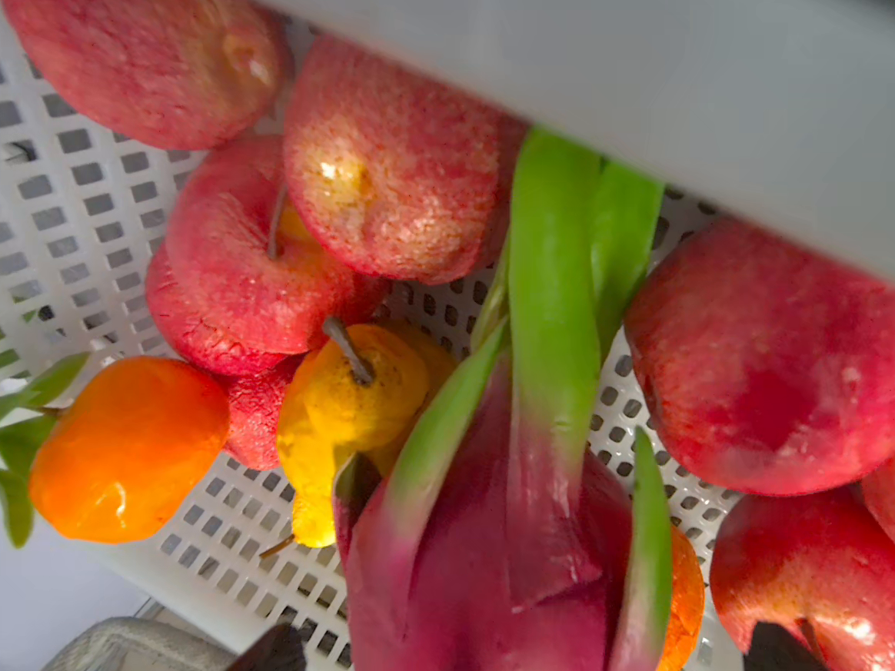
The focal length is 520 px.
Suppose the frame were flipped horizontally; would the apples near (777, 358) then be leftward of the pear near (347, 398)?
yes

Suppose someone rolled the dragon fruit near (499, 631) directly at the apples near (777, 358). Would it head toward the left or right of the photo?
right

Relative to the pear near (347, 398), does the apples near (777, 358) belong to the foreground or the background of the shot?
the foreground

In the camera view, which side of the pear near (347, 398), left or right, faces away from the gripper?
left

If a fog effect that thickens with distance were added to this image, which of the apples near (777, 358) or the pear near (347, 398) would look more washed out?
the pear

